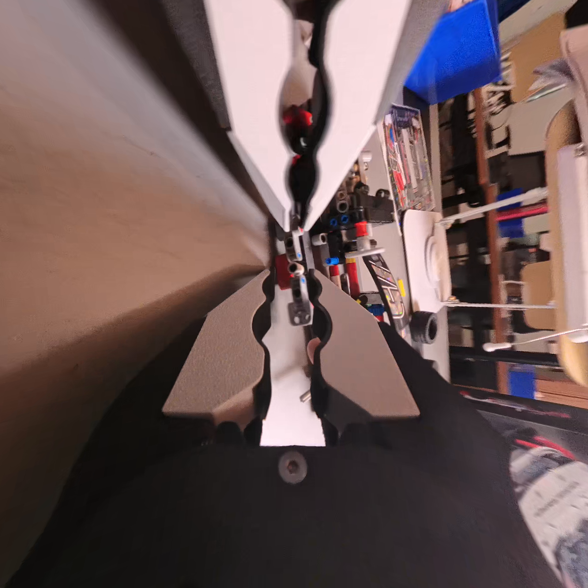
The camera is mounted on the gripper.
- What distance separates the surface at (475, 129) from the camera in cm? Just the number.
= 146.8
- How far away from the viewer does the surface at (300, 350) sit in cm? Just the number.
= 17.6
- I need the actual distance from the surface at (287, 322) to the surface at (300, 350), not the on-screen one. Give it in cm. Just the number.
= 2.4
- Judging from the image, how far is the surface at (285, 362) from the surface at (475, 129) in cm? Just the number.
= 198.2
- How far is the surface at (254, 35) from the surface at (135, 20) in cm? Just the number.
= 7.4
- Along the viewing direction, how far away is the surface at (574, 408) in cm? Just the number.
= 37.0
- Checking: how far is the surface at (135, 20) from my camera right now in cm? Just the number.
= 10.8
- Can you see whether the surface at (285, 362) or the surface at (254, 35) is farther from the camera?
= surface at (285, 362)
